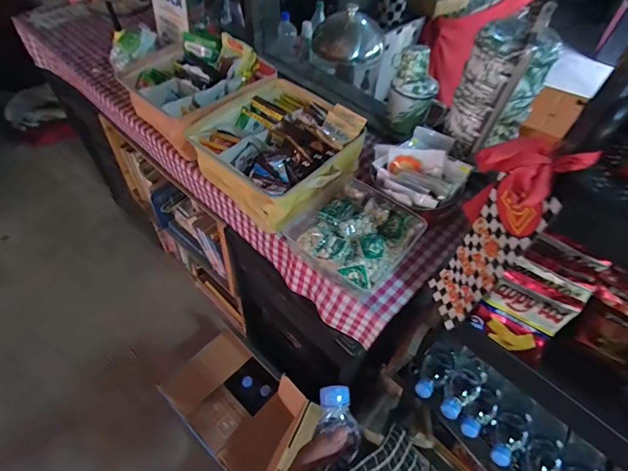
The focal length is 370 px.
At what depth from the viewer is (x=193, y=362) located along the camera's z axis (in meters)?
1.18

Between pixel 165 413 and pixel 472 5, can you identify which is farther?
pixel 472 5

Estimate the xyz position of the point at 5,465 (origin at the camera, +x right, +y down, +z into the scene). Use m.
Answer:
(-1.027, 0.766, 1.240)

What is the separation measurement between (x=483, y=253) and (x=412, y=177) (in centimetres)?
24.6

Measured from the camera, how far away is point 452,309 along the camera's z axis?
602 millimetres

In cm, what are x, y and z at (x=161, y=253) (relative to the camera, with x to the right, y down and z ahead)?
(-74.7, 9.1, 182.8)

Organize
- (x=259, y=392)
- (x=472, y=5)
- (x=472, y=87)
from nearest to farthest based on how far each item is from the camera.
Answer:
(x=472, y=87)
(x=259, y=392)
(x=472, y=5)

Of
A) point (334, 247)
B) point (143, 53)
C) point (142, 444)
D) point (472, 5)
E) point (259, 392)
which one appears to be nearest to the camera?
point (334, 247)

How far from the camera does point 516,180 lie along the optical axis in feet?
1.27

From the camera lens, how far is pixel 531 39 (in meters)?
0.61

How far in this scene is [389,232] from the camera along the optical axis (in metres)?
0.70

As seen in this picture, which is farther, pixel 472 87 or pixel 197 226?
pixel 197 226

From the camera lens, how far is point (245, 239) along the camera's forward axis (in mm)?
851

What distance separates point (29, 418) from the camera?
51.47 inches

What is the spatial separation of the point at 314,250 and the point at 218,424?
29.12 inches

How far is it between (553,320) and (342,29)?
3.055 feet

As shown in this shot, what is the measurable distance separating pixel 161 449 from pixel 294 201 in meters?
1.17

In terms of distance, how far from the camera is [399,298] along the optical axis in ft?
2.18

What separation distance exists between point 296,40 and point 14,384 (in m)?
1.78

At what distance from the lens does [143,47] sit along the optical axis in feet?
3.34

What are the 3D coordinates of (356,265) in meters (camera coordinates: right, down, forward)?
(0.072, 0.051, 0.626)

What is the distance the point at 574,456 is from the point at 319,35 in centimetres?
121.9

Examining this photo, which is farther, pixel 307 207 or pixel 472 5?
pixel 472 5
